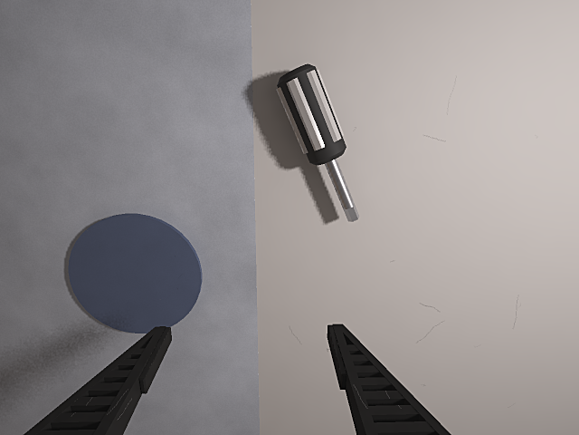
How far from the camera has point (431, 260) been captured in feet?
0.815

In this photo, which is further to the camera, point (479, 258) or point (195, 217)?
point (479, 258)

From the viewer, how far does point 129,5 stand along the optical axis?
19.1 centimetres

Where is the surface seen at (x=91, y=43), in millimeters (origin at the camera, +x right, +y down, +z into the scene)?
(-120, -105, 194)

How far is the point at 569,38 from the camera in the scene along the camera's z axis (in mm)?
213

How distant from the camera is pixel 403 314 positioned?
25.9 cm

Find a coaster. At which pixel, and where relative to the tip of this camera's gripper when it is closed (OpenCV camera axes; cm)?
(135, 273), offset (-9.5, -0.6, 9.9)

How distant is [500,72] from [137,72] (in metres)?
0.234

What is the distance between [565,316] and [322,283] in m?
0.205

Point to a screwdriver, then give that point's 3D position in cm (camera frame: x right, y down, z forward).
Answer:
[317,126], at (1.6, -5.3, 19.1)

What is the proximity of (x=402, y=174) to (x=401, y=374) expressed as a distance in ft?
0.556

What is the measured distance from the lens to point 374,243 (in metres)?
0.242

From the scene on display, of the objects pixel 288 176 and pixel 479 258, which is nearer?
pixel 288 176

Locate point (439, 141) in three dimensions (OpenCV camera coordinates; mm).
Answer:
(103, -52, 225)

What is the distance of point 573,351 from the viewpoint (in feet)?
0.918

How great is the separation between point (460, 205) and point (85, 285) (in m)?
0.277

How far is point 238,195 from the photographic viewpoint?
225mm

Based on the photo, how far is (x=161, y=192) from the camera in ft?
0.724
